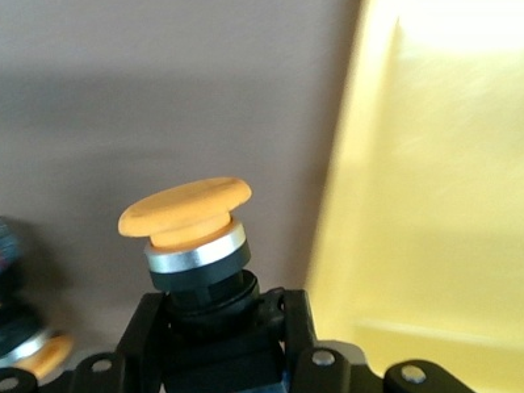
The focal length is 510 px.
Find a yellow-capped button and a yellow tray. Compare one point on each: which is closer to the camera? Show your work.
Yellow-capped button: pixel (183, 217), depth ≈ 13.5 cm
Yellow tray: pixel (495, 239), depth ≈ 26.0 cm
Compare the depths: 13.5 < 26.0
Closer to the camera: yellow-capped button
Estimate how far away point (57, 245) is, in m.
0.263
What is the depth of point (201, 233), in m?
0.136
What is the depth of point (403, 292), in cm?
26.5
